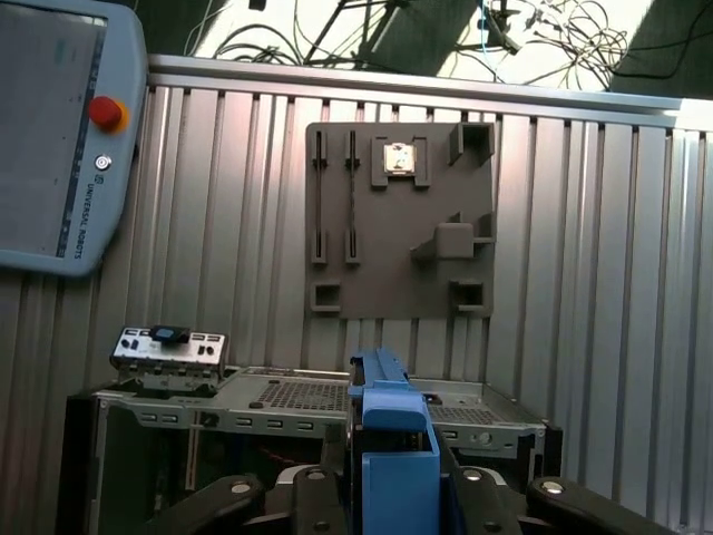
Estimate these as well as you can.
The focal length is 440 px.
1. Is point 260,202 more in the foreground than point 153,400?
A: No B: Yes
A
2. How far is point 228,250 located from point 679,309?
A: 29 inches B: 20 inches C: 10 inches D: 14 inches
B
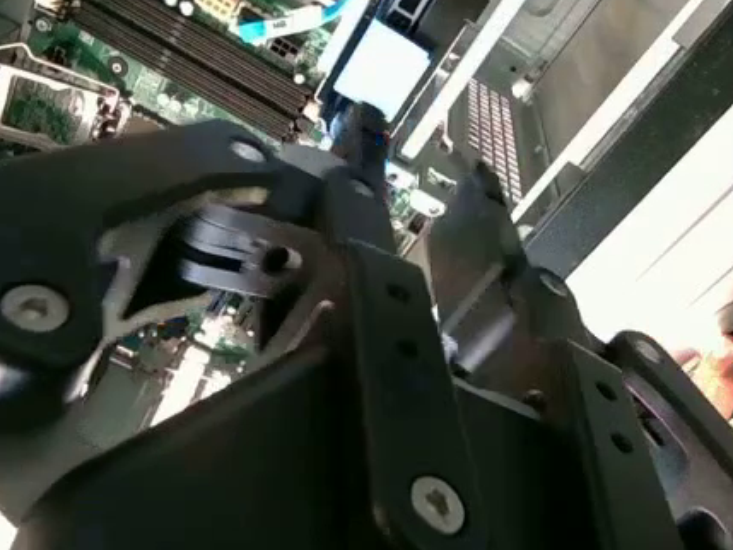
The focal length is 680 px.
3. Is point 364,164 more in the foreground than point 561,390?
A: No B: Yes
A
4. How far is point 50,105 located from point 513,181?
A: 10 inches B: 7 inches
A
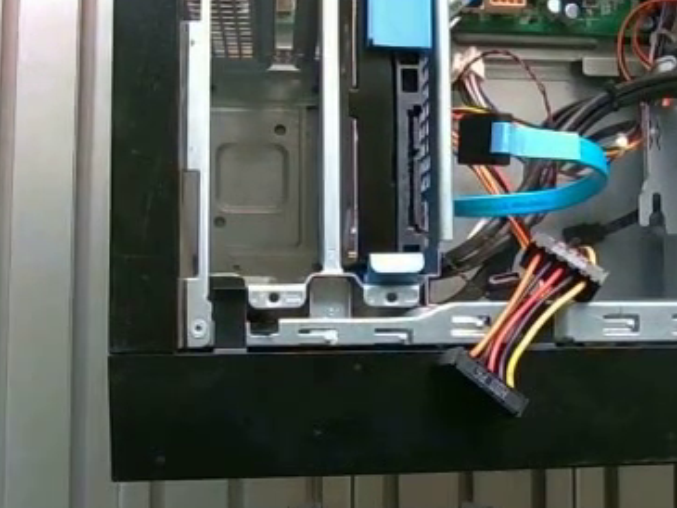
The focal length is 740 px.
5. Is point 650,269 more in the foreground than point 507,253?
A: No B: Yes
A
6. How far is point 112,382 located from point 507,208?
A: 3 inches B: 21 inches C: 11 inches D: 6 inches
D
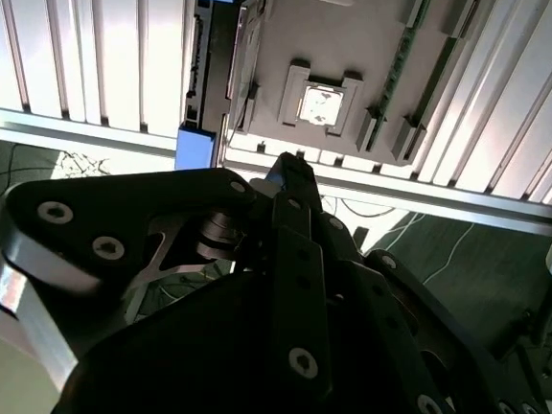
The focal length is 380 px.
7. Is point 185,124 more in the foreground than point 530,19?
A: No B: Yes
B
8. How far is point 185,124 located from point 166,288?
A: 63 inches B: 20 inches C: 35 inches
A
